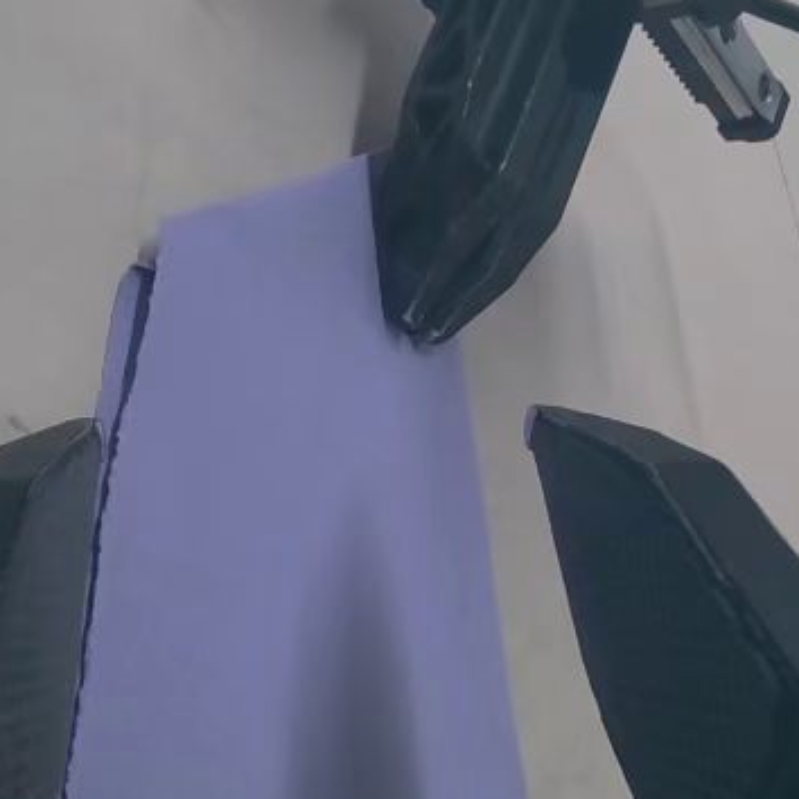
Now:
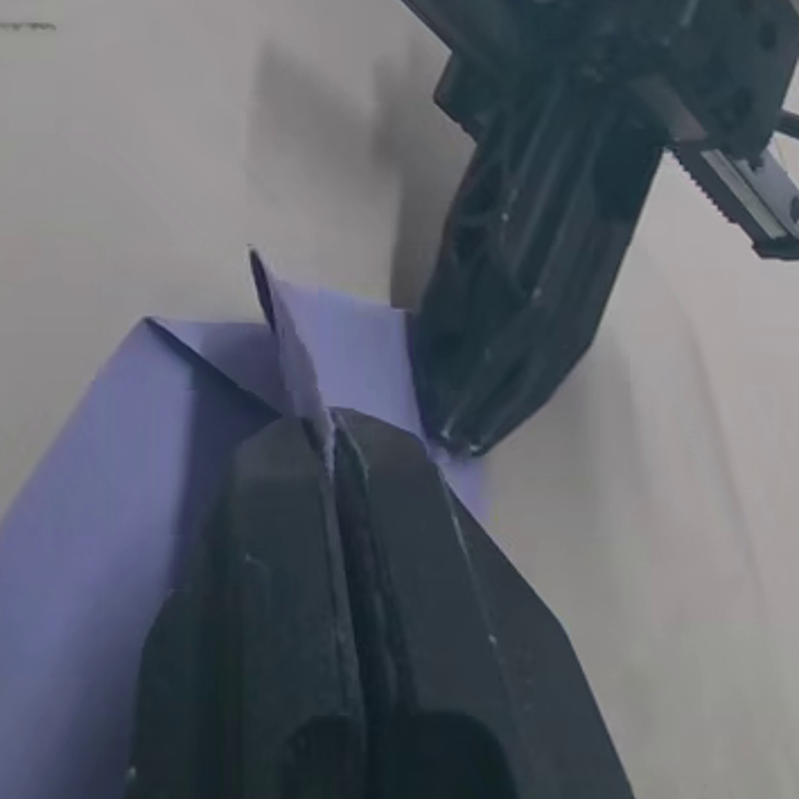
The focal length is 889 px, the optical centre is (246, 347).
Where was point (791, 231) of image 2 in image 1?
[758, 109]
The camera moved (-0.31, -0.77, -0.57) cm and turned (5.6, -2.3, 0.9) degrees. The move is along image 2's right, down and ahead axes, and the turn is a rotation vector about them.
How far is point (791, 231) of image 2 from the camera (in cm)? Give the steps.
Match in image 1: (758, 109)
Lens distortion: too large to triangulate
Estimated depth ~ 18.5 cm
